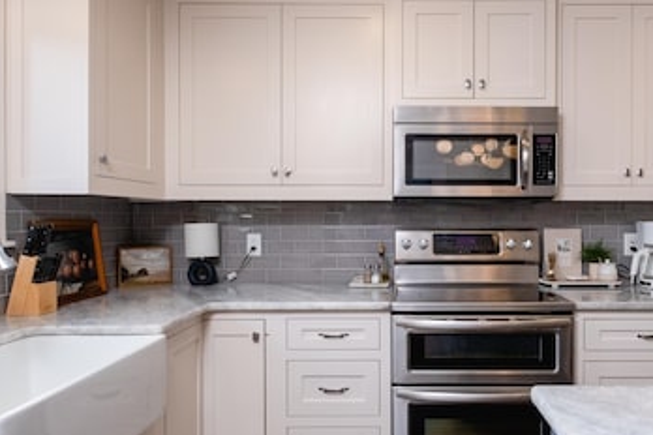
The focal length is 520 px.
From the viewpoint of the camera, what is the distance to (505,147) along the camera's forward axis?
7.83ft

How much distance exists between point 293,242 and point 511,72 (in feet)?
4.64

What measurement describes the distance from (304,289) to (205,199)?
0.66 meters

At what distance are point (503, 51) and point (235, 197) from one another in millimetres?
1475

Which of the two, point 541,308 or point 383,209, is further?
point 383,209

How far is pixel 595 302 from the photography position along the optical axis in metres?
2.06

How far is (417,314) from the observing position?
2.15m

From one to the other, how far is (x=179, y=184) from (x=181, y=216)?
0.35m

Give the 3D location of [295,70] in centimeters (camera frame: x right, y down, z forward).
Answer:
(-13, -71, 258)

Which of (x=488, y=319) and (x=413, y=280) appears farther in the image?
(x=413, y=280)

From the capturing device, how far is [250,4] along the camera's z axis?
2.60 m

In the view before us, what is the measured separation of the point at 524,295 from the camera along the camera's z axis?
2.32 meters

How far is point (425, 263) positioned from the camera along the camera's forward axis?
2697mm

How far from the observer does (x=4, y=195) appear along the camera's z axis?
2.11 meters

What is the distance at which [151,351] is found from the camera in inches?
66.3

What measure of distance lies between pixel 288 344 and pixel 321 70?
4.24 feet

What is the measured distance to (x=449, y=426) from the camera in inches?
83.7

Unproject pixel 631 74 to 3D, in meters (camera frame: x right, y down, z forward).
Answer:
(1.48, -0.70, 2.35)

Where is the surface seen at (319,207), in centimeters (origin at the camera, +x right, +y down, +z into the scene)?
(-2, -5, 284)

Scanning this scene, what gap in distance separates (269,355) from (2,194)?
115 cm

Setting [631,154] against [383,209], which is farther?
[383,209]
